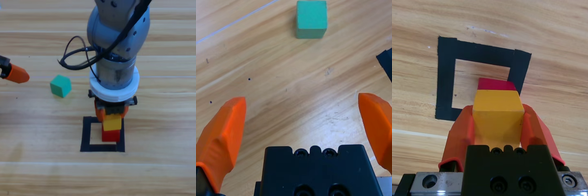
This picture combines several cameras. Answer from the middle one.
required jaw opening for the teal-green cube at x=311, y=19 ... 4.4 cm
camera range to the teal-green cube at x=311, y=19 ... 25.6 cm
